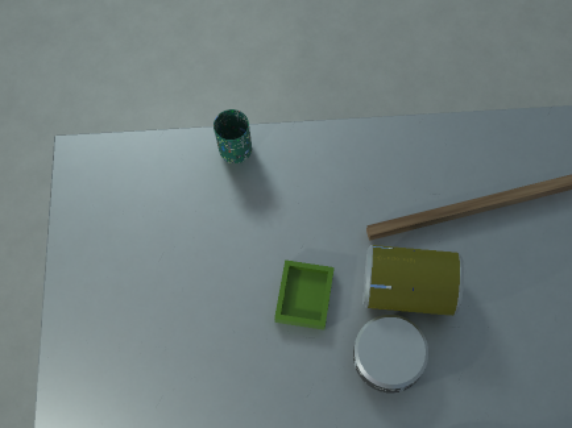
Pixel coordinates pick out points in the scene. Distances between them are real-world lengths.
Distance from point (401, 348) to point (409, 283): 7 cm
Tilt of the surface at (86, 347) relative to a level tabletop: 0°
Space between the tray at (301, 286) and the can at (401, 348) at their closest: 4 cm
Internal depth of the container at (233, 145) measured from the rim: 6 cm
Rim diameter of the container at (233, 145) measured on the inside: 4 cm
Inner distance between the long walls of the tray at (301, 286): 5 cm
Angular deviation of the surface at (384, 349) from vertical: 90°
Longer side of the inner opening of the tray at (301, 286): 6 cm
